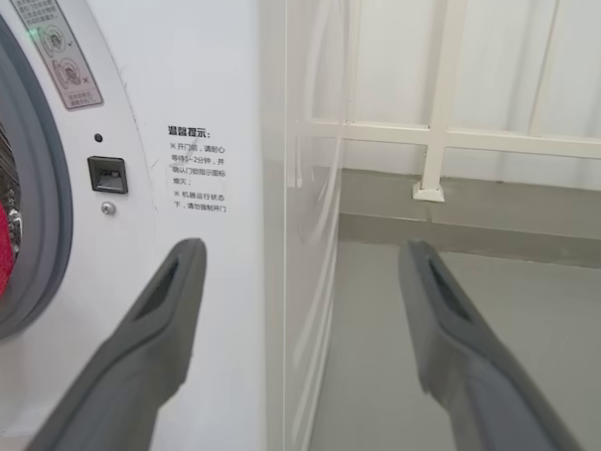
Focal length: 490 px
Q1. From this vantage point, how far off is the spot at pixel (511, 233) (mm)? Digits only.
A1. 1134

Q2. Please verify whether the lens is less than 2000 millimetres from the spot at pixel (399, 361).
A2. Yep

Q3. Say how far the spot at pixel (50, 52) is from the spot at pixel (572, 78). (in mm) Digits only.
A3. 1245

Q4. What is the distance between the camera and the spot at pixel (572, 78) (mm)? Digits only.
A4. 1186

